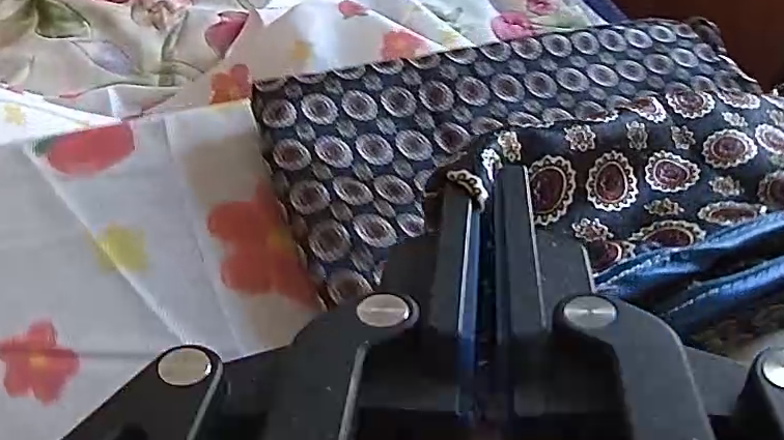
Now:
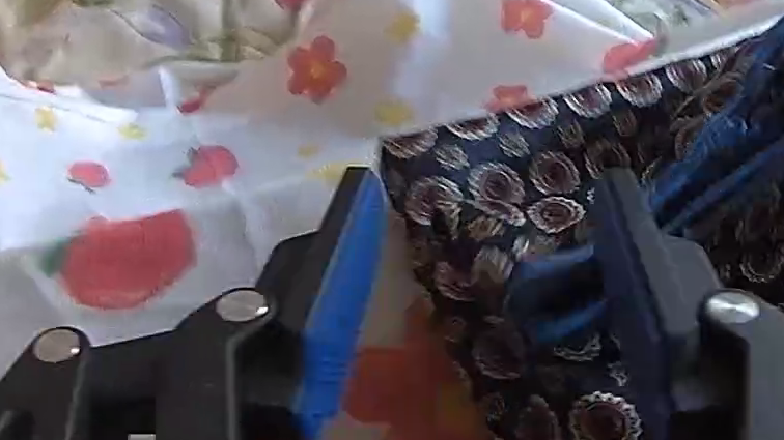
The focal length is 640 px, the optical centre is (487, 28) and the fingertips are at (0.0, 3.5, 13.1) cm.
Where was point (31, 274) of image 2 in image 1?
[28, 154]
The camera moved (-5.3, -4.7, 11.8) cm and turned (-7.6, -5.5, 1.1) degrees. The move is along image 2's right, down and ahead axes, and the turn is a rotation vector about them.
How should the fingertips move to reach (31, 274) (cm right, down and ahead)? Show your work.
In image 1: (28, 154)
Lens distortion: too large to triangulate
Depth by eye ≈ 15.1 cm
Right of the camera ≈ -14.3 cm
Down from the camera ≈ 7.7 cm
From the fingertips = (right, down, depth) - fingertips = (-14.3, 7.7, 15.1) - (0.0, 3.5, 13.1) = (-14.3, 4.2, 2.0) cm
Between the fingers? no
